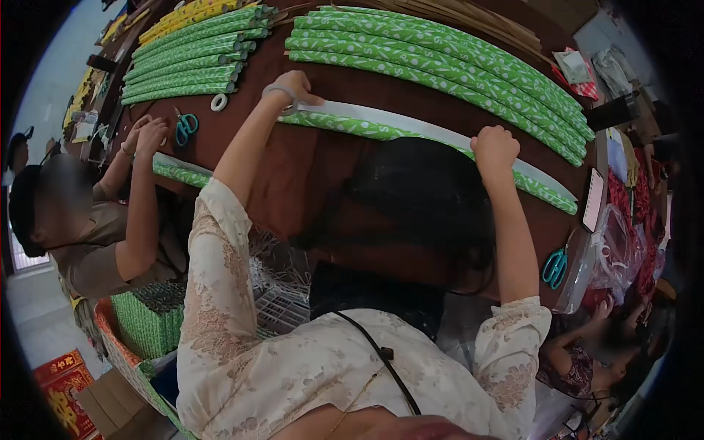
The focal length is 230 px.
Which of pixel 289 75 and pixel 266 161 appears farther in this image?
pixel 266 161

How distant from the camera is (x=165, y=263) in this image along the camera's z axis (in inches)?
22.16

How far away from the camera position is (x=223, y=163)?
0.272 m

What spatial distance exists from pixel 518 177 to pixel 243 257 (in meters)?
0.478

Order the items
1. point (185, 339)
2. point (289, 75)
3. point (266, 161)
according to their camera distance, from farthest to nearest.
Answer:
point (266, 161), point (289, 75), point (185, 339)

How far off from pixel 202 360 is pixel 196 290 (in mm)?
78

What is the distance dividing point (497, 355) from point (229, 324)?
32.2 cm

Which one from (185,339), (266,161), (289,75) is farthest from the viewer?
(266,161)

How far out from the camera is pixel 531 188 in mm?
324

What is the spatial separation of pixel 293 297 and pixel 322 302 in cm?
83.4

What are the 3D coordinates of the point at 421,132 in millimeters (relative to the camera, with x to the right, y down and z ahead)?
(133, -161, 354)

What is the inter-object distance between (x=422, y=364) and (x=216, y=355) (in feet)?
0.751

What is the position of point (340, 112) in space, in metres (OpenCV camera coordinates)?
(-0.008, -0.202, 0.373)

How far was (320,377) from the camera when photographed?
0.575 feet

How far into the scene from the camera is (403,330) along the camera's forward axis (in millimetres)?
341

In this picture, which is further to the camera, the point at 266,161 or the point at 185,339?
the point at 266,161

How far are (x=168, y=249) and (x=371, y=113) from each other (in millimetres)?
789

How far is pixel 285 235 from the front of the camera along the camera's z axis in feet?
1.441

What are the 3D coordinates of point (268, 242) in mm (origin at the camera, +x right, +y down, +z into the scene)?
(-443, 108, 1244)

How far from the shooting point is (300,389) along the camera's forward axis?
0.158 metres

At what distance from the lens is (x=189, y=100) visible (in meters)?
0.442

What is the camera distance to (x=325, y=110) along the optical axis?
375mm
